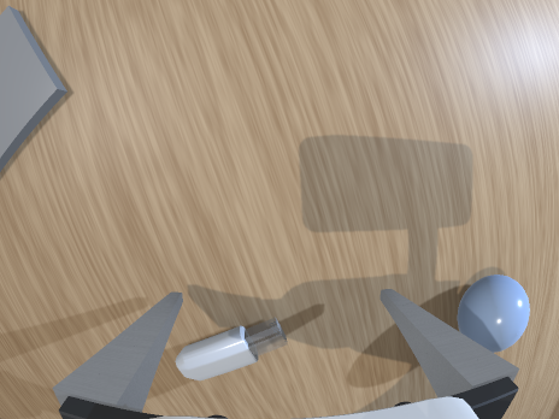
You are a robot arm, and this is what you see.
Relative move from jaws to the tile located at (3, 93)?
left by 12.2 cm, up by 8.7 cm and back by 0.2 cm
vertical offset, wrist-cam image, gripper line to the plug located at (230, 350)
down by 2.5 cm
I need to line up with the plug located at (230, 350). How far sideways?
left by 2.1 cm
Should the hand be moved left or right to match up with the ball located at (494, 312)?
right
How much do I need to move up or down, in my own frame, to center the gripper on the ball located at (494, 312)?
down by 0.9 cm
